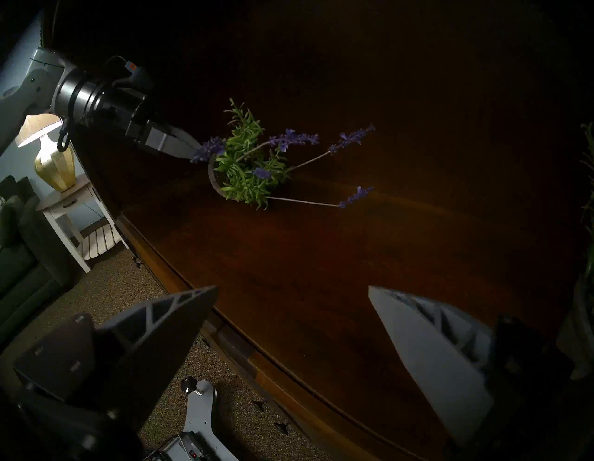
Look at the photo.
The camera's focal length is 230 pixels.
Distance of the spot at pixel <286, 51> from the lens?
About 31.8 centimetres.
Find which of the spot at pixel <375, 126> and the spot at pixel <472, 378> lies farther from the camera.
The spot at pixel <375, 126>.
In this picture, how far from the camera is the spot at pixel <278, 19>?
About 29.3 centimetres.
What's the camera depth reading for the spot at pixel <510, 205>?
About 23.2 centimetres.
Camera-to-spot at pixel <400, 133> range?
About 28.4 centimetres.
What is the depth value of the spot at pixel <209, 303>?
About 10.1 centimetres.
